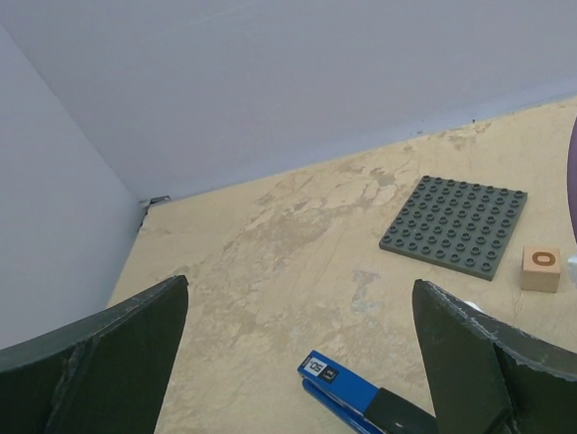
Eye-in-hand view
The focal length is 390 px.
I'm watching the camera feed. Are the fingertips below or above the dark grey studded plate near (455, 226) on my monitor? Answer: below
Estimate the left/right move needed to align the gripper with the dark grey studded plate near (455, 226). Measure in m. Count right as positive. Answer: 0.161
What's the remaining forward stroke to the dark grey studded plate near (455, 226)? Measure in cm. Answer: 20.7
